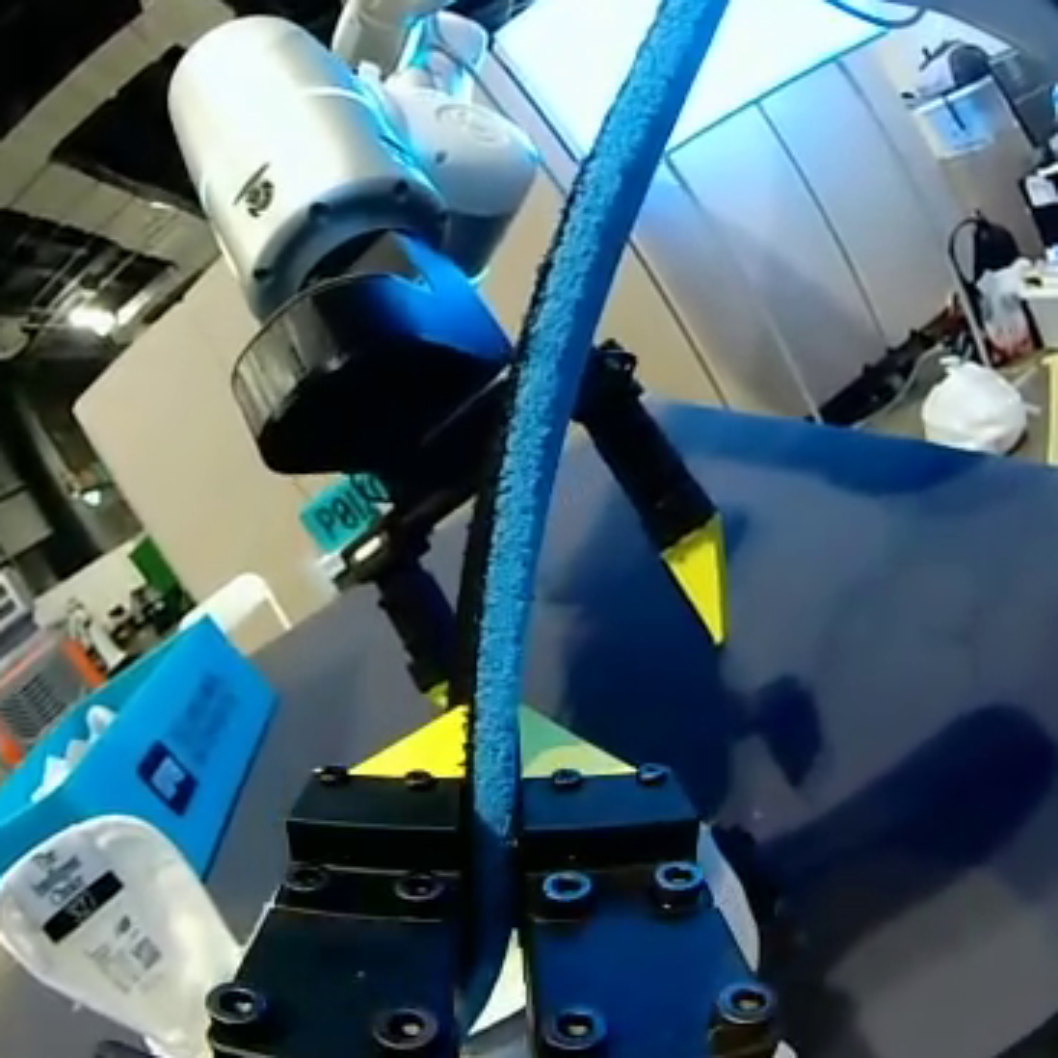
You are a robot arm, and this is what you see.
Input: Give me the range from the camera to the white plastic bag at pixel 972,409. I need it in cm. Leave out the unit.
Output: 130.0
